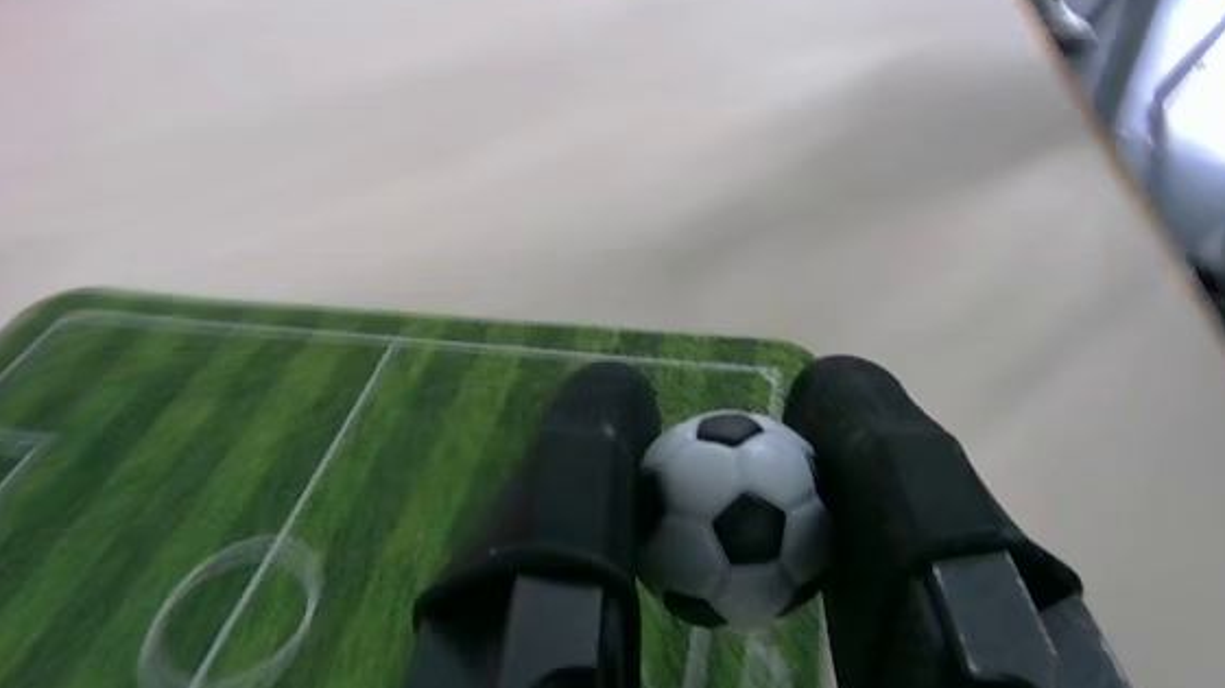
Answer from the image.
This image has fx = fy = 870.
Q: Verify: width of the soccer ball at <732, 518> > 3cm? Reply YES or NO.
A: NO
